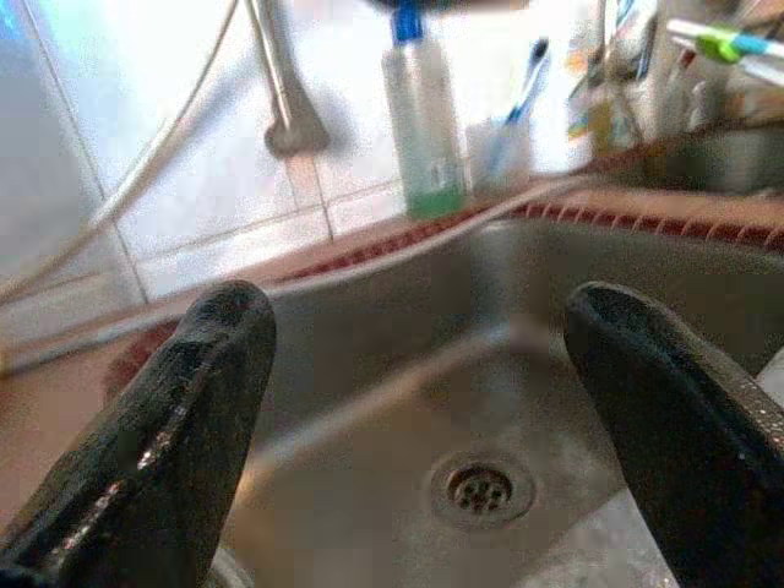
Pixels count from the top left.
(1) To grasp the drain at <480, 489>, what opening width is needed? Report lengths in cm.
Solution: 7.9 cm
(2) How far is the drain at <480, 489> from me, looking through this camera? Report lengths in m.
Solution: 0.387 m
